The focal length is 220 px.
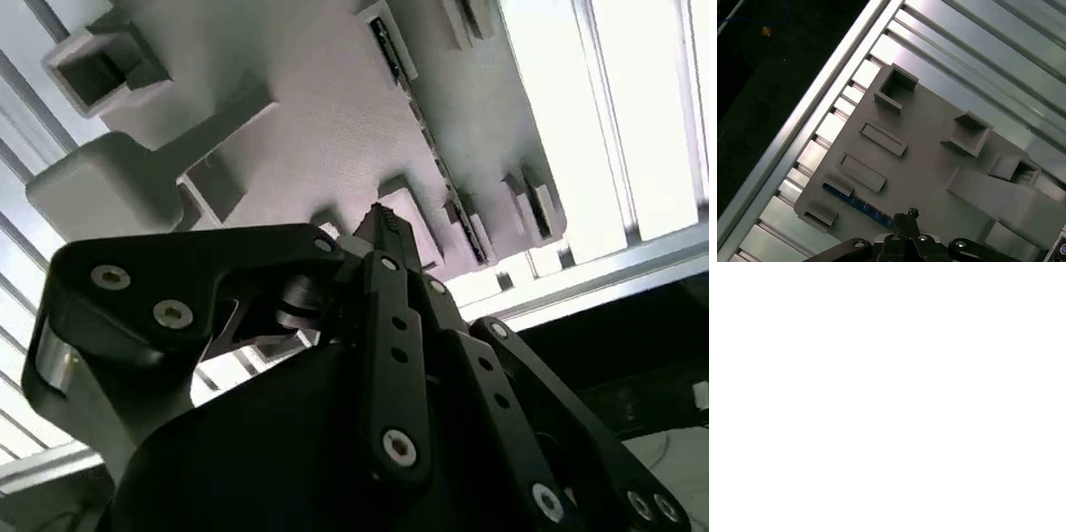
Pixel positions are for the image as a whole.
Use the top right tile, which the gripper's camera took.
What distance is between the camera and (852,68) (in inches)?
10.47

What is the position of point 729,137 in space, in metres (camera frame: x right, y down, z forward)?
(-0.774, 0.016, 1.024)

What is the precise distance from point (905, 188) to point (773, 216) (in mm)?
161

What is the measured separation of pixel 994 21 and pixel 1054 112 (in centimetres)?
14.2

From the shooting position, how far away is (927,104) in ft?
0.862

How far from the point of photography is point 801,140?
259mm

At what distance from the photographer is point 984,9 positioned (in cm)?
27.8

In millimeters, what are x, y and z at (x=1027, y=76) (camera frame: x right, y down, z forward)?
(176, -74, 277)

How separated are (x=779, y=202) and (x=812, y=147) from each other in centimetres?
7.5

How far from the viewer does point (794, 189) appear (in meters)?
0.256

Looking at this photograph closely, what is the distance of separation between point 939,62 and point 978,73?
0.051 meters

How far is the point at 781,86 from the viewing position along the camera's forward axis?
1045 mm

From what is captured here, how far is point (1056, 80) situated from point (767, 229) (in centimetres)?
40.7

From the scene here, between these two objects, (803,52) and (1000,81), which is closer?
(1000,81)

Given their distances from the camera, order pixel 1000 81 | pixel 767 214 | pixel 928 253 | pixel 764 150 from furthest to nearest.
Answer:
pixel 764 150, pixel 1000 81, pixel 767 214, pixel 928 253

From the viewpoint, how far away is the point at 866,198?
25.4cm

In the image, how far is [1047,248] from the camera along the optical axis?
123mm

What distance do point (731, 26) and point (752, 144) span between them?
1.902 feet

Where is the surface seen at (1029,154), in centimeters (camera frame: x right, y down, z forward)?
(17.7, 2.7, 27.3)

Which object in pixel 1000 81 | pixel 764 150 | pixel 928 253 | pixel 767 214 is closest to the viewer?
pixel 928 253

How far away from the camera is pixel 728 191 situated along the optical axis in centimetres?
102.5

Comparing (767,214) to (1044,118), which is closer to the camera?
(767,214)

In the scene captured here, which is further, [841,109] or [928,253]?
[841,109]
